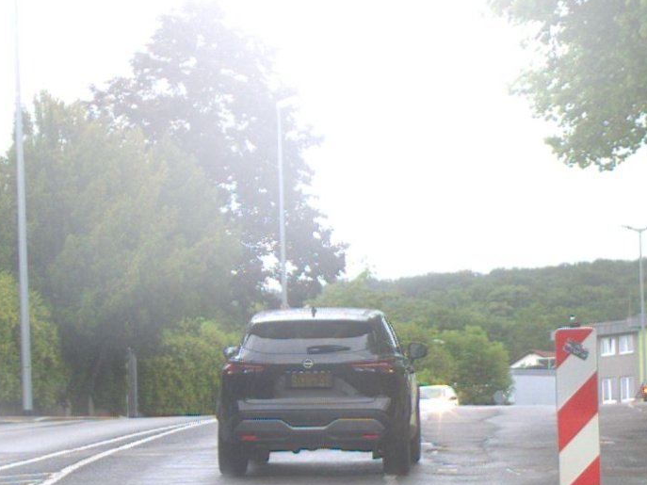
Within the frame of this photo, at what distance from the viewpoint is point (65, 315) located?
7845 cm

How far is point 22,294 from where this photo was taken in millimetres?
73805

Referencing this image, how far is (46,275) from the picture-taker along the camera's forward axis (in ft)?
261

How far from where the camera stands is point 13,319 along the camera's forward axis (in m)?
71.7

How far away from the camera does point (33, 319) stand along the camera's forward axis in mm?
73997
